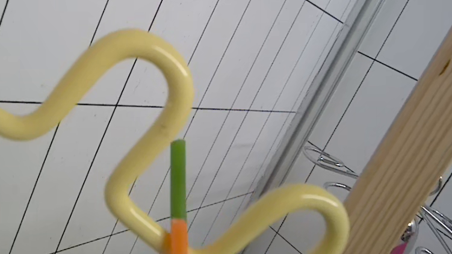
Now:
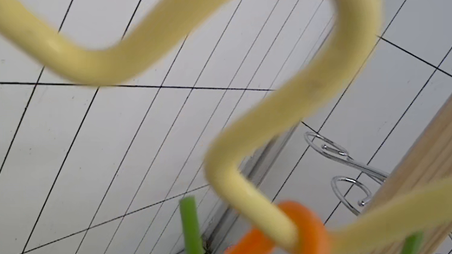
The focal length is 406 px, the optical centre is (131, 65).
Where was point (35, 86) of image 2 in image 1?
hidden
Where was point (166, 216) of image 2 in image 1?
hidden
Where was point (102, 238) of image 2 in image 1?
[123, 245]
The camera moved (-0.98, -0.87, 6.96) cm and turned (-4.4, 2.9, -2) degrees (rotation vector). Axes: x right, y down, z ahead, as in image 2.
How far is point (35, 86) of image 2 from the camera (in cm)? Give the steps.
In image 1: hidden, so can't triangulate
Depth: about 25.3 cm
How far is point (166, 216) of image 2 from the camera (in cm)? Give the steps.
In image 1: hidden, so can't triangulate
Depth: about 54.0 cm
